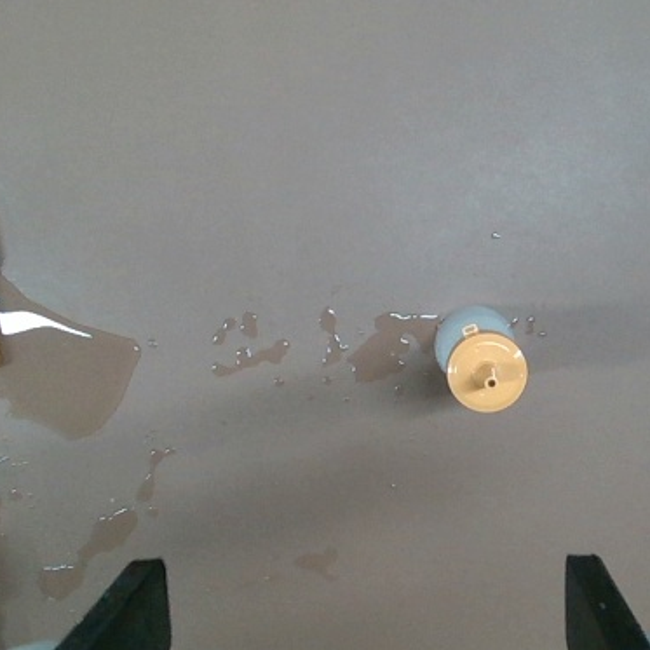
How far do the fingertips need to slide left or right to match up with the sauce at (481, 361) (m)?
Right: 0.058 m.

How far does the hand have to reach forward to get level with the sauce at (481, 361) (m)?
0.280 m.

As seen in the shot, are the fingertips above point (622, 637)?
Yes.

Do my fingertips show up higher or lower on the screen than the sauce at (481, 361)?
Lower.

